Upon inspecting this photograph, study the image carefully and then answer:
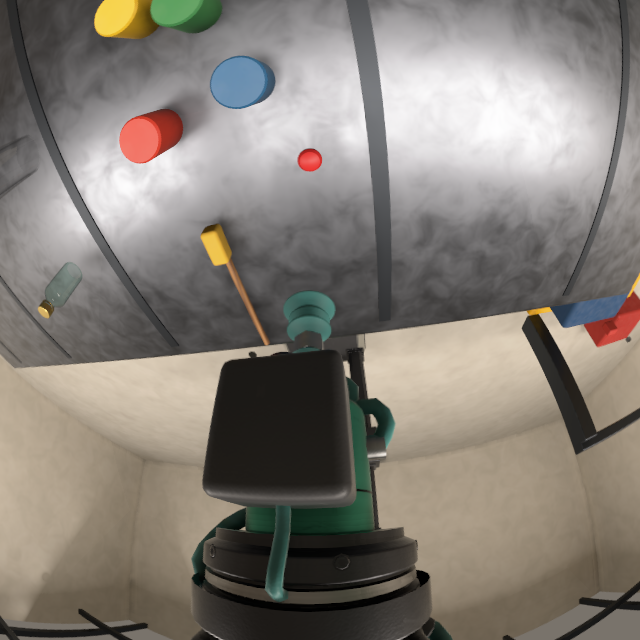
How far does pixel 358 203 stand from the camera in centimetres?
37.4

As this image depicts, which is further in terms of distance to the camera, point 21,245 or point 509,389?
point 509,389

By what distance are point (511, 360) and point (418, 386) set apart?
975mm

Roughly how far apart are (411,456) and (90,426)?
6.086 m

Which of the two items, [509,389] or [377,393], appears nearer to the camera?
[377,393]

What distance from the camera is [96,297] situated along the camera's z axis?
482mm

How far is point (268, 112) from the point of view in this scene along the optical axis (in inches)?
10.83

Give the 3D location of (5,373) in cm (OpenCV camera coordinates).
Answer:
(-483.9, 82.3, 229.0)

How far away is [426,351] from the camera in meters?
2.065

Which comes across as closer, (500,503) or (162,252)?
(162,252)

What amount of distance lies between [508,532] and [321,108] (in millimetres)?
5989

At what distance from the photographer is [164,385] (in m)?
2.421

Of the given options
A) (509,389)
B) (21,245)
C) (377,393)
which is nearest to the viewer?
(21,245)

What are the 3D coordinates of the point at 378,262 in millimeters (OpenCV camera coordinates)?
(96, -94, 448)

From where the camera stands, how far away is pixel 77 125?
230 mm

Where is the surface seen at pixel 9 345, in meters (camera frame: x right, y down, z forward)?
(-1.242, 0.102, 0.622)

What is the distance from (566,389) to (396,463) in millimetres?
4315

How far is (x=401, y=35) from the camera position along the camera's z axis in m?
0.197

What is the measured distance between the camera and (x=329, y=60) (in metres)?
0.227

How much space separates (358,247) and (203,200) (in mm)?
248

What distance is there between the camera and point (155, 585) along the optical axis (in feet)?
10.404

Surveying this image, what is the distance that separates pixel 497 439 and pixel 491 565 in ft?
8.225

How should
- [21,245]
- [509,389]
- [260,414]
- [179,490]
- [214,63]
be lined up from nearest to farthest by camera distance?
[260,414] → [214,63] → [21,245] → [509,389] → [179,490]
